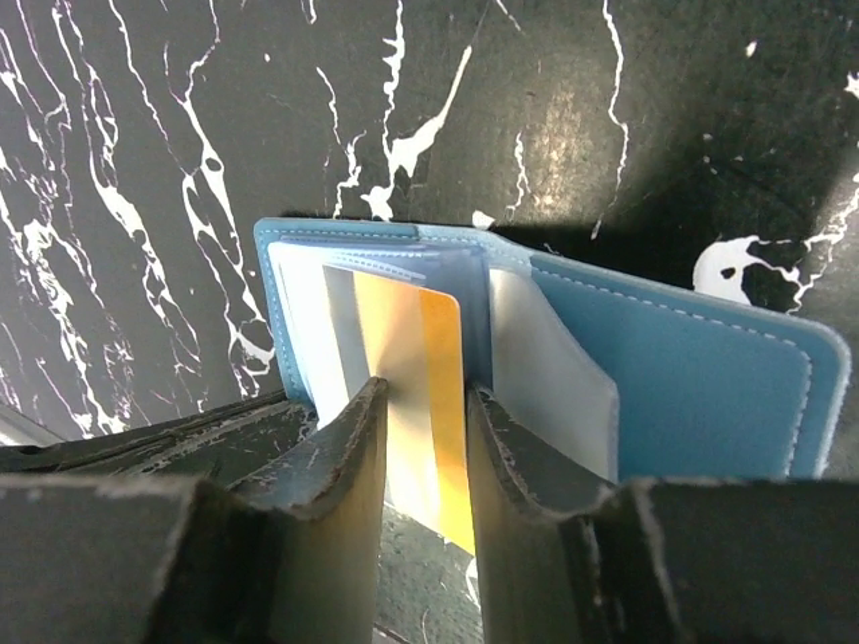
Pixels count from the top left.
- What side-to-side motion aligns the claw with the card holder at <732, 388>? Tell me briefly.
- Maybe 2.4 in to the right.
